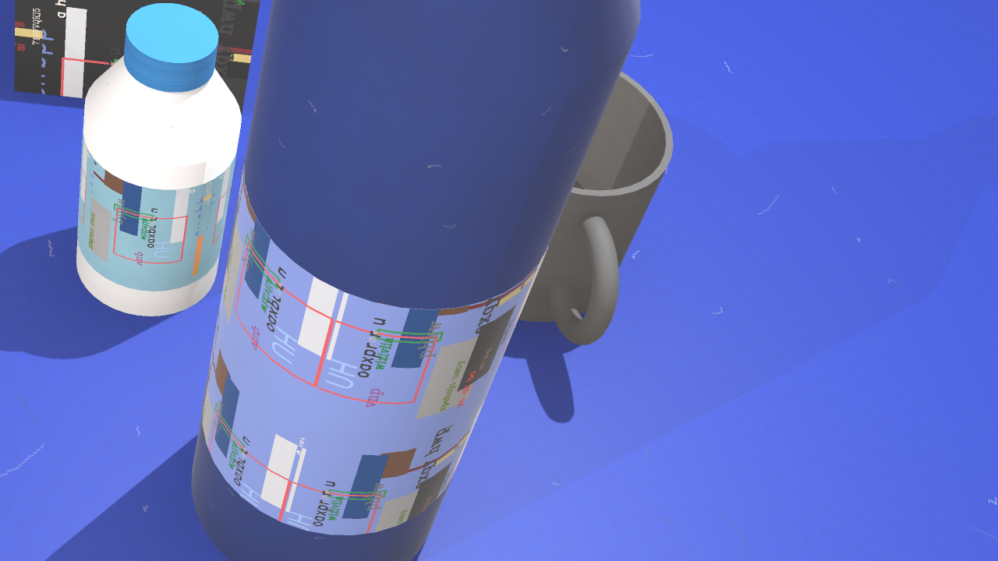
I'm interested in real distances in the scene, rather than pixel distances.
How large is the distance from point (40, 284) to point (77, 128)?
0.281ft

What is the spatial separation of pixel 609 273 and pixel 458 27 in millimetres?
231

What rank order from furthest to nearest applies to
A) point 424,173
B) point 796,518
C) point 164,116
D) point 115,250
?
point 796,518 > point 115,250 > point 164,116 > point 424,173

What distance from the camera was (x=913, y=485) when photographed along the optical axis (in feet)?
1.923

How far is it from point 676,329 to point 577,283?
5.7 cm

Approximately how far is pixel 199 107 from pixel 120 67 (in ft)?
0.097

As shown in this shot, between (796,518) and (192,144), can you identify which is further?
(796,518)

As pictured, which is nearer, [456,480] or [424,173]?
[424,173]

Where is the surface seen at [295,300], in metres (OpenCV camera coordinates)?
(-0.054, 0.005, 0.383)

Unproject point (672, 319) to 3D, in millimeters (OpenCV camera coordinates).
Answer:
(74, 17, 613)

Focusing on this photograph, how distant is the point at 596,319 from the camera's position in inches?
21.17

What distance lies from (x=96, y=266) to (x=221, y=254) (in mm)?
57

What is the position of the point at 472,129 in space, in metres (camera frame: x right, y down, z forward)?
(-0.006, -0.034, 0.328)

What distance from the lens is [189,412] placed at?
52.2 centimetres

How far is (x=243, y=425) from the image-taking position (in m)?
0.435

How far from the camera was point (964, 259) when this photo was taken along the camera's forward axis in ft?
2.253

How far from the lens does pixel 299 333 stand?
0.391 meters

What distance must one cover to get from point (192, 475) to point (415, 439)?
11.5cm

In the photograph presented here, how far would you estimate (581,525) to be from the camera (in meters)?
0.533

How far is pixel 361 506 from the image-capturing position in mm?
447

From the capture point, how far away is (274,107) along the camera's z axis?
1.161 ft

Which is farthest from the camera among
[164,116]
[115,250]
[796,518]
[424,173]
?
[796,518]
